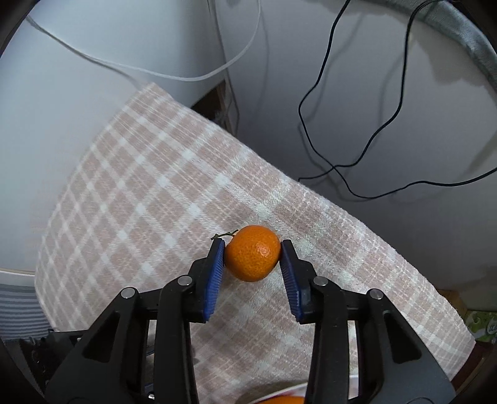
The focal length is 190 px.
Q: Which side of the image has the pink-and-white checked cloth at column 163, row 180 in it, right or left?
A: Left.
Q: With pixel columns counted from the left edge, is the centre column minus the pink-and-white checked cloth at column 163, row 180's column positive or negative?
A: Positive.
